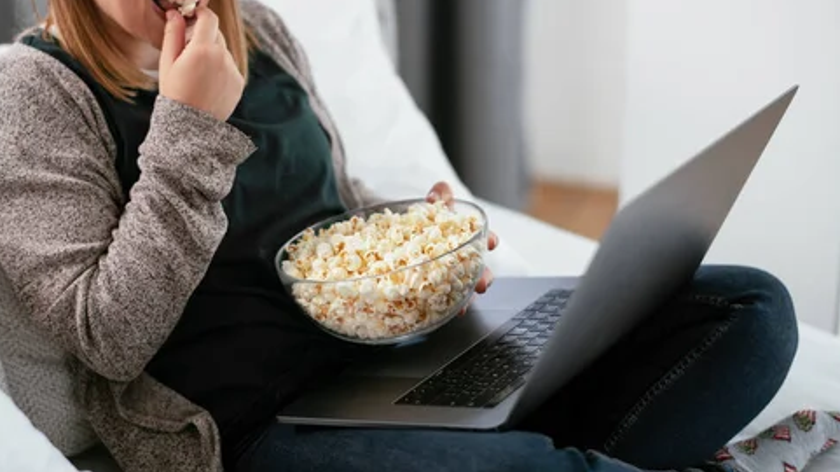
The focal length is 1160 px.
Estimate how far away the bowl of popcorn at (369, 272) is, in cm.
113.4
